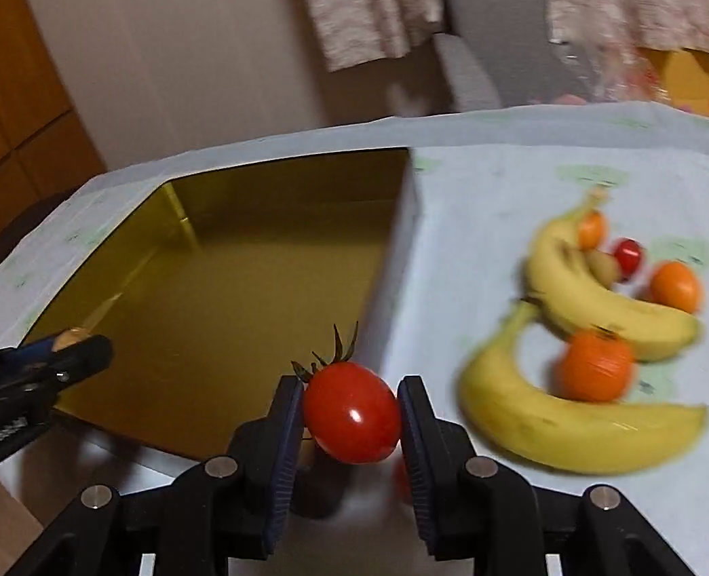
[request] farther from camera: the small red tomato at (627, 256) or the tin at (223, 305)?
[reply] tin
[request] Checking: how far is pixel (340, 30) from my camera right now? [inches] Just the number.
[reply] 36.9
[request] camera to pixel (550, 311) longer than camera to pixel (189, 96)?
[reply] no
